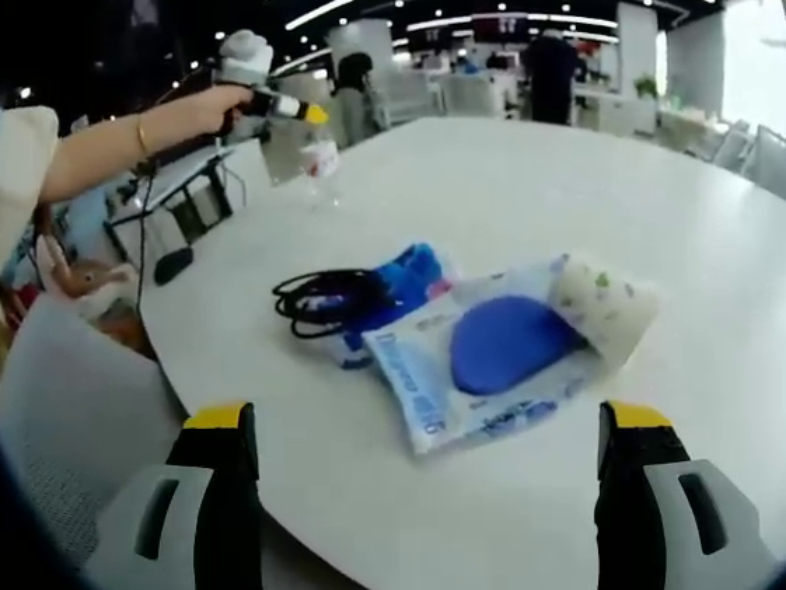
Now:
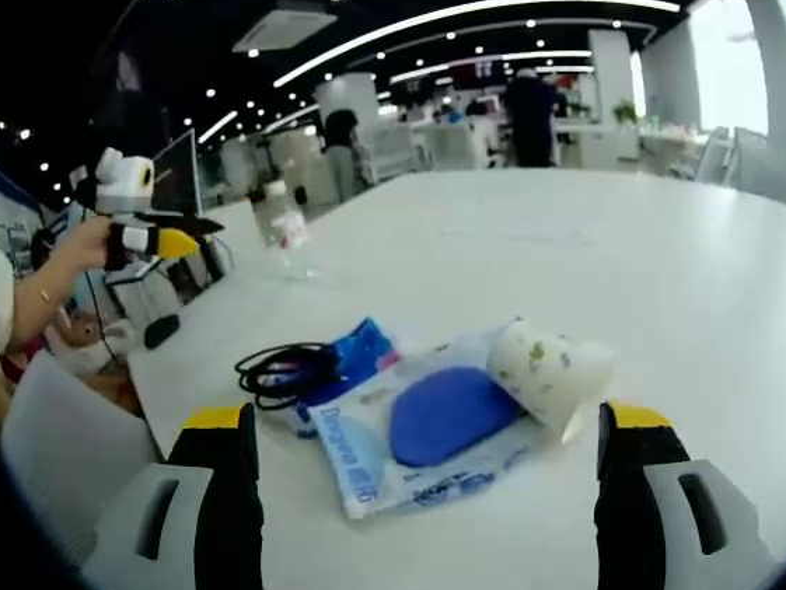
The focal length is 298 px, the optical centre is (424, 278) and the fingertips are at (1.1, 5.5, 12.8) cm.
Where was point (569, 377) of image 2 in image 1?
[633, 306]
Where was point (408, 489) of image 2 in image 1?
[476, 418]
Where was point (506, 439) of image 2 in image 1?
[565, 368]
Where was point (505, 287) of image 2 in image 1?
[544, 228]
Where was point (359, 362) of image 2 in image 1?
[408, 288]
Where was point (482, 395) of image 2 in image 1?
[540, 324]
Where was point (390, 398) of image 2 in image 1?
[448, 325]
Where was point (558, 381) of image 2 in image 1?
[623, 309]
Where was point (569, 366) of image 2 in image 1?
[633, 296]
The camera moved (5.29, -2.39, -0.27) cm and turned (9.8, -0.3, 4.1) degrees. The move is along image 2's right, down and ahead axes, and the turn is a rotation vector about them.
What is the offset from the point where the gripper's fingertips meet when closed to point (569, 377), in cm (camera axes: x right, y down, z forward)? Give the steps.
In image 1: (633, 306)
Lens distortion: too large to triangulate
Depth by eye: about 15.7 cm
Right of the camera: about 8.7 cm
Down from the camera: about 6.0 cm
Offset = (right, down, depth) - fingertips = (8.7, 6.0, 15.7) - (1.1, 5.5, 12.8) = (7.6, 0.5, 2.9) cm
Would the fingertips close on that exact spot? no
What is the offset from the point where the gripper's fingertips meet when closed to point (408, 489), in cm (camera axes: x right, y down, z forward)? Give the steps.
In image 1: (476, 418)
Lens distortion: too large to triangulate
Depth by eye: about 16.2 cm
Right of the camera: about -1.1 cm
Down from the camera: about 14.1 cm
Offset = (right, down, depth) - fingertips = (-1.1, 14.1, 16.2) - (1.1, 5.5, 12.8) = (-2.2, 8.6, 3.4) cm
Would the fingertips close on that exact spot? no
